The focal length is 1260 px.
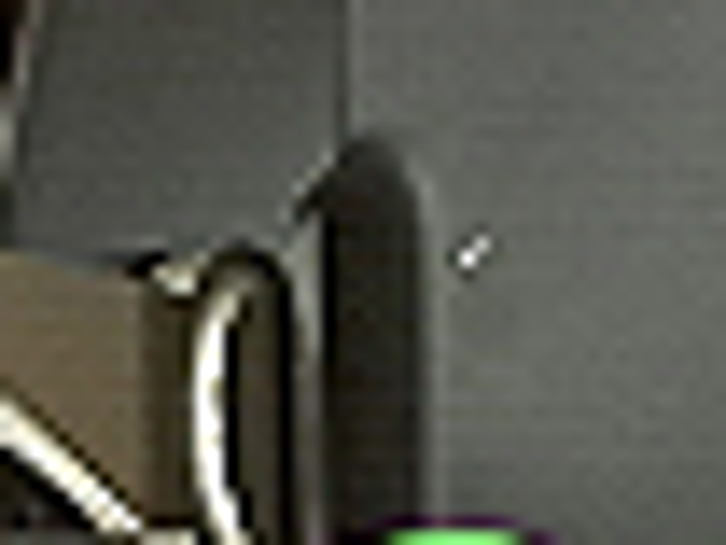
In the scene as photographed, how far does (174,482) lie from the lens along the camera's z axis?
0.378m

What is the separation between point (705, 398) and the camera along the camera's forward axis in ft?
1.327

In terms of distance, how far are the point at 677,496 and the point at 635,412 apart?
32mm

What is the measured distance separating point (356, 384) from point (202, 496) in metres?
0.085

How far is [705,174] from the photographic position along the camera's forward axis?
430 mm

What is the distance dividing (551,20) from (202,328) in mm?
179

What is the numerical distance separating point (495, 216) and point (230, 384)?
12.0 centimetres

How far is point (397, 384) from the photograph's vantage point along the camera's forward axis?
0.446 metres

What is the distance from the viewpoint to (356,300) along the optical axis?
0.463 metres

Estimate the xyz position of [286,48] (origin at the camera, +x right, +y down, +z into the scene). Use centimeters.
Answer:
(-3.1, -9.5, 55.8)

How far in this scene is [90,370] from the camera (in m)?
0.348

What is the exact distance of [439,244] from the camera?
0.459 m

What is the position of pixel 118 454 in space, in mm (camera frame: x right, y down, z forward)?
(-65, 50, 349)

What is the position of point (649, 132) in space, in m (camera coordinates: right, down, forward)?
(0.102, -0.050, 0.443)

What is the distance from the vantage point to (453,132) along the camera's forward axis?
472 millimetres

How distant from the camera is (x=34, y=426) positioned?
0.327 meters
